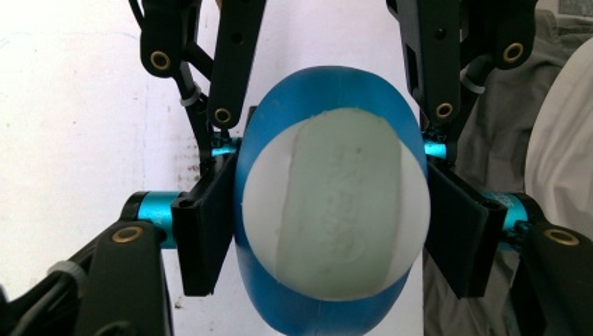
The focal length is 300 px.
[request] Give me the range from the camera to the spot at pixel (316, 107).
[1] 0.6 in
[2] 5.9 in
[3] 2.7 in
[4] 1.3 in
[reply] 3
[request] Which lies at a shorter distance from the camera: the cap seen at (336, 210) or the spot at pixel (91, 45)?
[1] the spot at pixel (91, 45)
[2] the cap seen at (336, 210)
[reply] 2
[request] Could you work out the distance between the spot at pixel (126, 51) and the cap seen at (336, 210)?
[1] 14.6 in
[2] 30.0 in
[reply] 1
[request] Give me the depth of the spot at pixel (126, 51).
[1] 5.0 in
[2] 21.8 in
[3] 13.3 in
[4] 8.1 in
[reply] 3
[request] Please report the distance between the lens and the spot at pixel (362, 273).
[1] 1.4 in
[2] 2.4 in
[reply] 2
